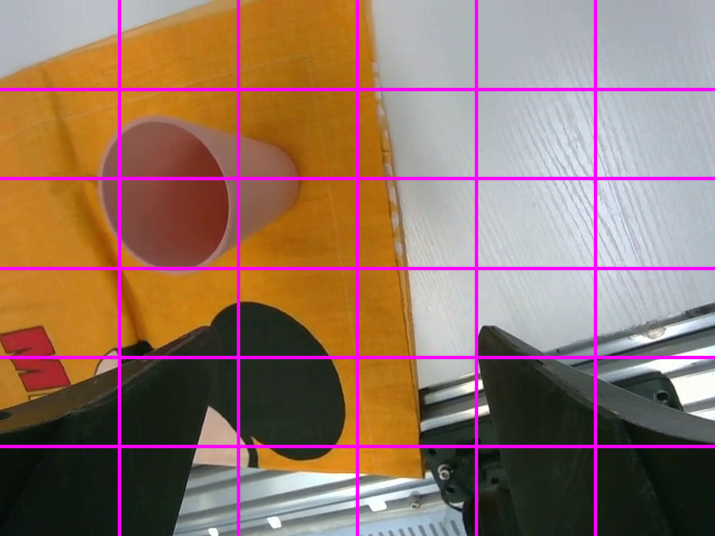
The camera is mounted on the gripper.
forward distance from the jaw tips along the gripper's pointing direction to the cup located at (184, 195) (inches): 6.1
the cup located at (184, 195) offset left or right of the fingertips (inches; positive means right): -4.6
